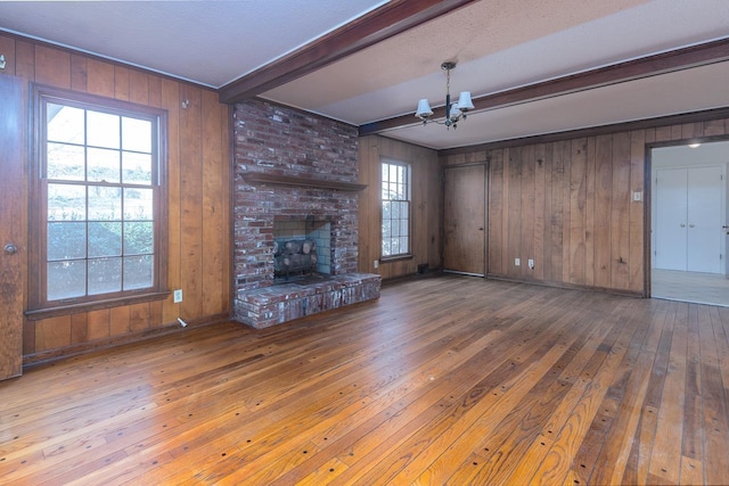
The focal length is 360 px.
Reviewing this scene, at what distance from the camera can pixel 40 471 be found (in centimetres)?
160

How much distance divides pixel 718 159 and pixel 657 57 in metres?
5.59

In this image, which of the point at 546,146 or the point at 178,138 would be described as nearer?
the point at 178,138

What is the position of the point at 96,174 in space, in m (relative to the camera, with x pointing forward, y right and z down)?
(3.07, -2.29, -0.58)

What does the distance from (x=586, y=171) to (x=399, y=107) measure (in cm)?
321

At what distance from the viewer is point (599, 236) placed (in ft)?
17.9

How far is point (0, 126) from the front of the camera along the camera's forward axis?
245 cm

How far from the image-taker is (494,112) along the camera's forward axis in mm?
4598

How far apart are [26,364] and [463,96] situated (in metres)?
4.07

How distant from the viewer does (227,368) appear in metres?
2.70

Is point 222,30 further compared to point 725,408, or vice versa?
point 222,30

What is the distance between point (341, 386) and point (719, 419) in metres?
2.15

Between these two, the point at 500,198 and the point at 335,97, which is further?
the point at 500,198

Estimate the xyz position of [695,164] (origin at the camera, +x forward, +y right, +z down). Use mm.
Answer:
(6957, 6395, -1519)

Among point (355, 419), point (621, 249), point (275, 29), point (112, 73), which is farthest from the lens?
point (621, 249)

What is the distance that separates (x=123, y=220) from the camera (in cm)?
322

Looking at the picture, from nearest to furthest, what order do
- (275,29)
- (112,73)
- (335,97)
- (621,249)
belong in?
(275,29) < (112,73) < (335,97) < (621,249)

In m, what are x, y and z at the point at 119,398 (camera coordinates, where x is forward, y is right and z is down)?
(2.24, -1.53, 0.97)

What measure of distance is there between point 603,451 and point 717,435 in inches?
26.1

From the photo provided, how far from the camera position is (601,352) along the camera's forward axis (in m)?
2.98

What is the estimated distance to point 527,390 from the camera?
2332 mm

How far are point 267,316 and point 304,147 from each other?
2.16 metres

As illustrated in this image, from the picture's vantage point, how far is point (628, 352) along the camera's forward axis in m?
2.98
